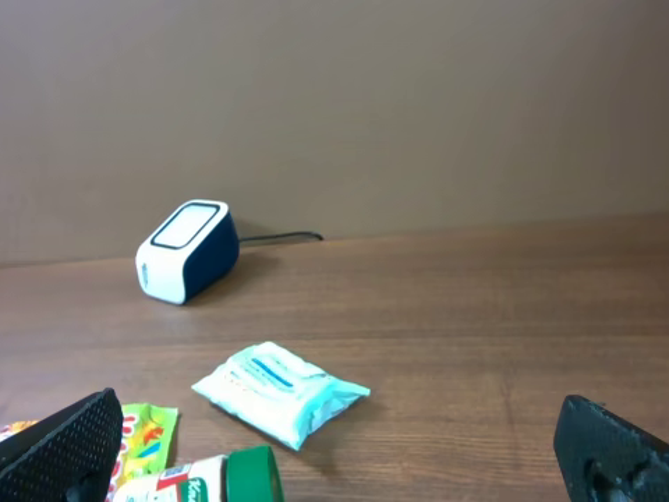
Input: how much further back is the spot at 421,43 compared to the spot at 248,444
Use millimeters. Number only.
Output: 177
Input: I need to know which of the spot at 172,32 and the spot at 664,478 is farther from the camera.
Output: spot at 172,32
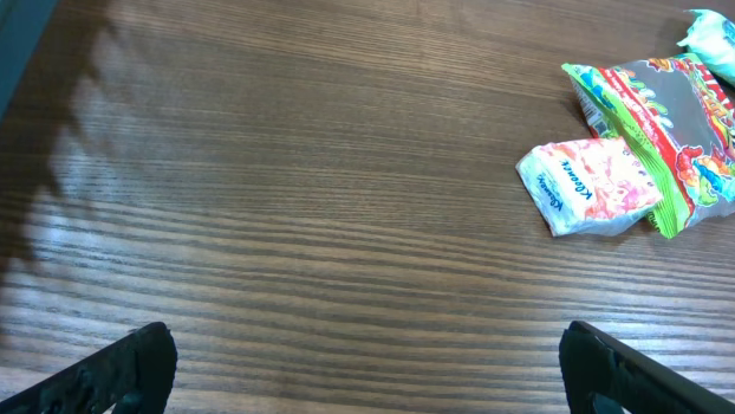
Input: I need to know which of the spot at 427,357 and the spot at 500,209 is farther from the camera.
Output: spot at 500,209
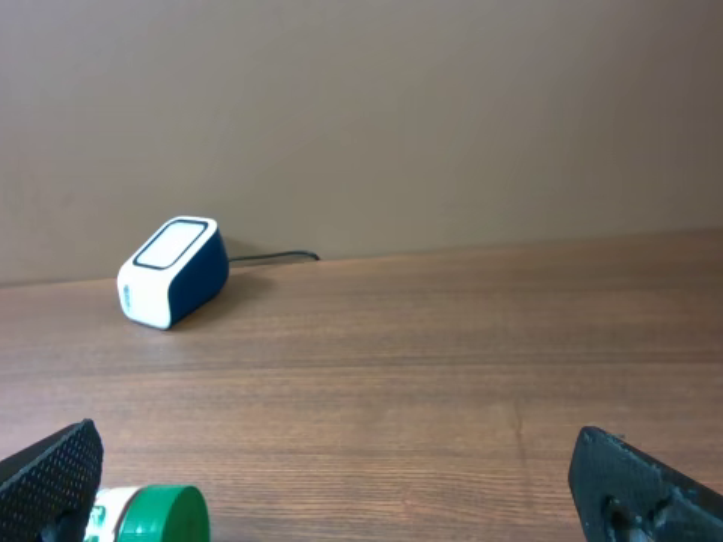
Input: I need to know which of the spot at 149,106 and the spot at 648,481 is farther from the camera.
Output: spot at 149,106
